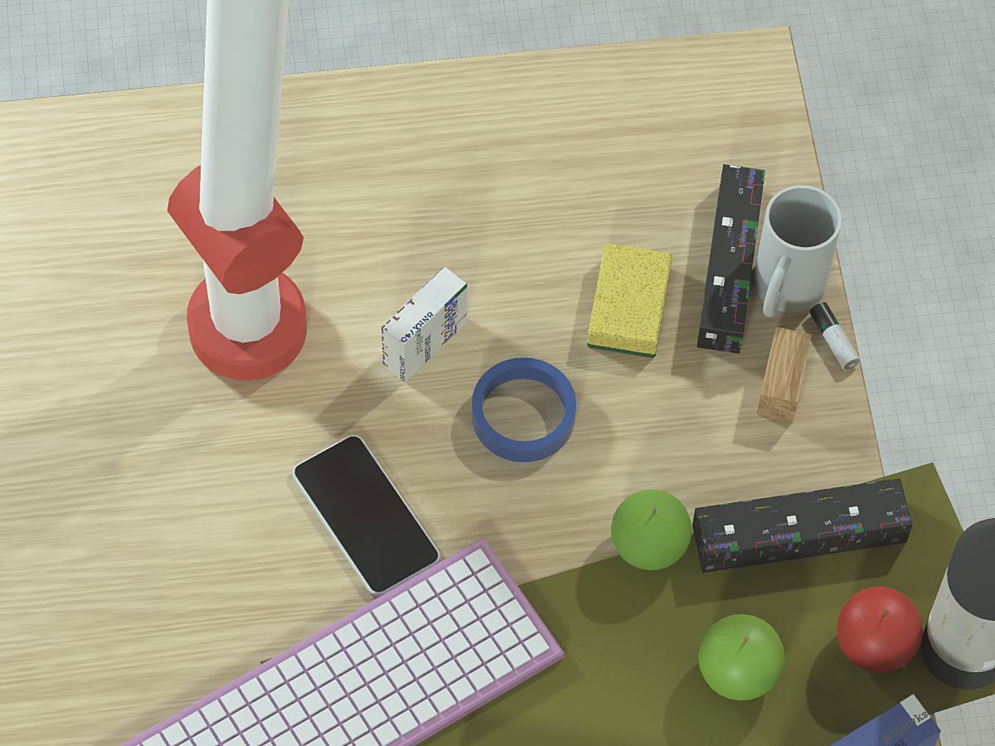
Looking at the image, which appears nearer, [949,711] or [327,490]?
[327,490]

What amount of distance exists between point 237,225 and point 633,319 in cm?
40.4

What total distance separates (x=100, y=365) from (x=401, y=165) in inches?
13.67

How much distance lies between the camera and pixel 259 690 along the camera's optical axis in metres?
2.478

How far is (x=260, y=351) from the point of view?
2.614 m

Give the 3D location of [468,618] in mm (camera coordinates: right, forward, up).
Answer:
(-25, 2513, -213)

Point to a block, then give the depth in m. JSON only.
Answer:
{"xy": [783, 374], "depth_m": 2.608}

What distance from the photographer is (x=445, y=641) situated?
2502 millimetres

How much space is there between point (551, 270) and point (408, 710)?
463 millimetres

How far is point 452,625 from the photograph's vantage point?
2.510 metres

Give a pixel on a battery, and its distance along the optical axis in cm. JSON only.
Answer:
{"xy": [834, 336], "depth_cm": 265.1}

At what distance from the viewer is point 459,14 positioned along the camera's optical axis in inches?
147.24

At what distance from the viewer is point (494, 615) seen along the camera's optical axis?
2515 millimetres

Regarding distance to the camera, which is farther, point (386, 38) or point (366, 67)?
point (386, 38)

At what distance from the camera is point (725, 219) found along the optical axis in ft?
8.802

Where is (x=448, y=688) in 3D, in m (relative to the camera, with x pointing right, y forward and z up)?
(-0.042, 2.485, -0.270)

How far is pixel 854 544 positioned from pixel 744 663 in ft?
0.589

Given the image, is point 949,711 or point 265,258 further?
point 949,711

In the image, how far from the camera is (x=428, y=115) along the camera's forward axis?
2.778m
